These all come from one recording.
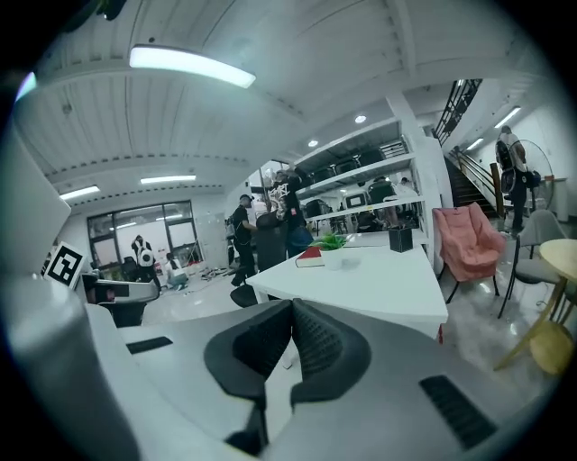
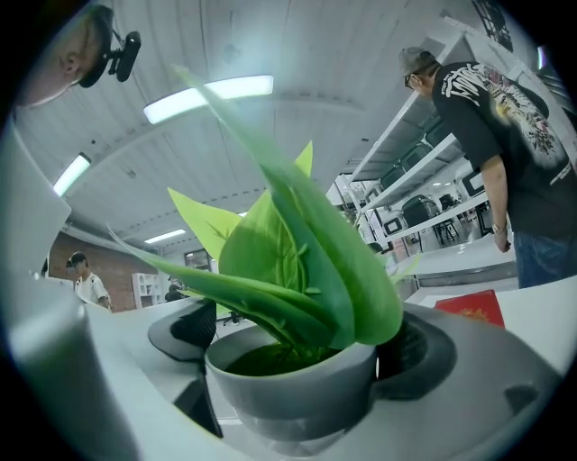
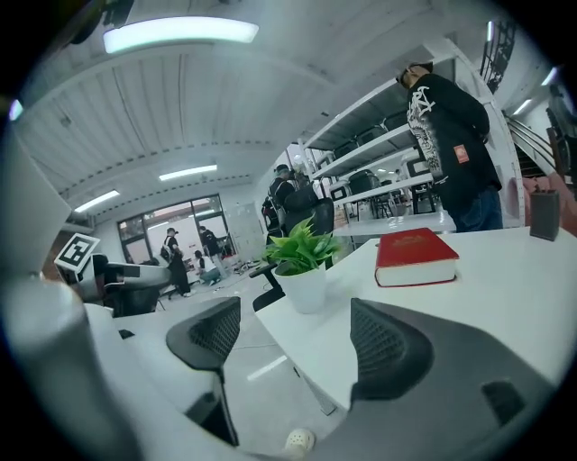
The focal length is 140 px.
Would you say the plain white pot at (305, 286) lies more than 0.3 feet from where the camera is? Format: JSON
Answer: {"answer": true}
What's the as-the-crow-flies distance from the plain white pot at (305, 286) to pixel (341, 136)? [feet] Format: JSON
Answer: {"answer_ft": 6.7}
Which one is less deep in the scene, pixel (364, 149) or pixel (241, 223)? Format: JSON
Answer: {"answer": "pixel (364, 149)"}
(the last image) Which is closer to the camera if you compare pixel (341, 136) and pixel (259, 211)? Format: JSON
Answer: {"answer": "pixel (341, 136)"}
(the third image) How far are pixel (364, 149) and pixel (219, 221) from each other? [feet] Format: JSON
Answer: {"answer_ft": 15.1}
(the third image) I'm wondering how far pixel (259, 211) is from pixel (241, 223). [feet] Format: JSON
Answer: {"answer_ft": 2.9}
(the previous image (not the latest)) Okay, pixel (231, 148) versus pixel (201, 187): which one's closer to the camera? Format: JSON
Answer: {"answer": "pixel (231, 148)"}
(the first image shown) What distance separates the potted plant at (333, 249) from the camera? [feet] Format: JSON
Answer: {"answer_ft": 2.0}
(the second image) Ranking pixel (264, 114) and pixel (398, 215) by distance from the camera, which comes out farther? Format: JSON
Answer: {"answer": "pixel (264, 114)"}
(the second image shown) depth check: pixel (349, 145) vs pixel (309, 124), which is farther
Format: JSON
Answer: {"answer": "pixel (349, 145)"}
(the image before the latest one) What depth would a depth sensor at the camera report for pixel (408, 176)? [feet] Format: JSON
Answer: {"answer_ft": 2.9}
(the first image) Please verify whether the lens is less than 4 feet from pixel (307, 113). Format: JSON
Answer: {"answer": false}
